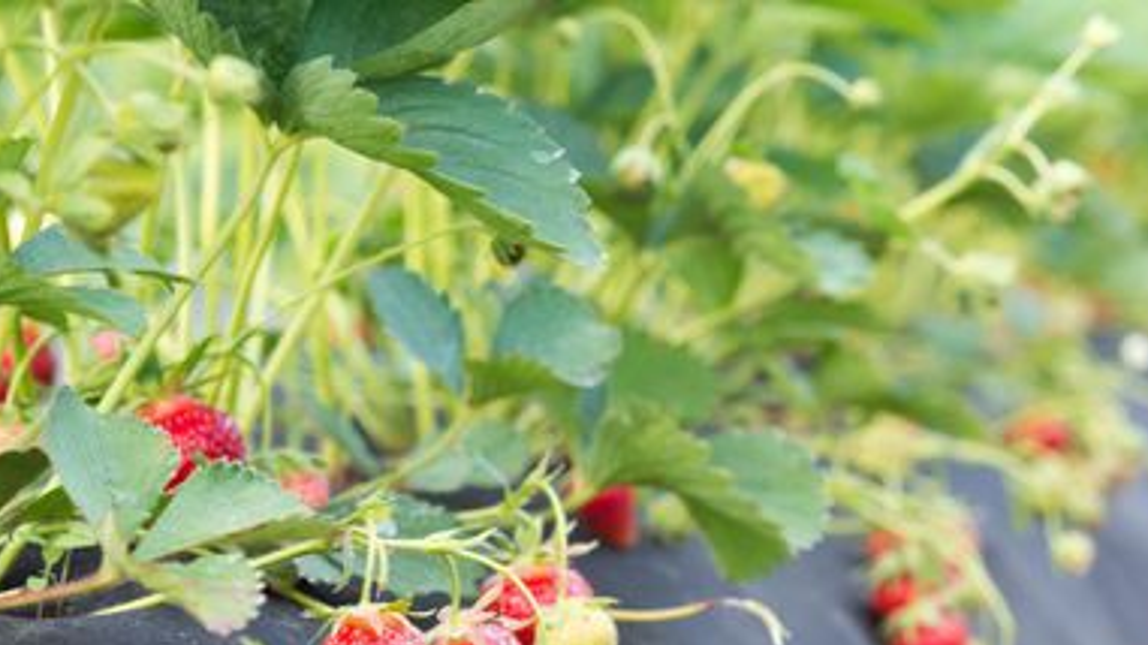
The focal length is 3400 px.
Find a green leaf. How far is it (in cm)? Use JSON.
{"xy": [453, 149], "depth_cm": 84.2}
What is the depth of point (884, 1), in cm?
113.0
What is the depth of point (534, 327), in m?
0.996
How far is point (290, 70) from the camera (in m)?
0.838
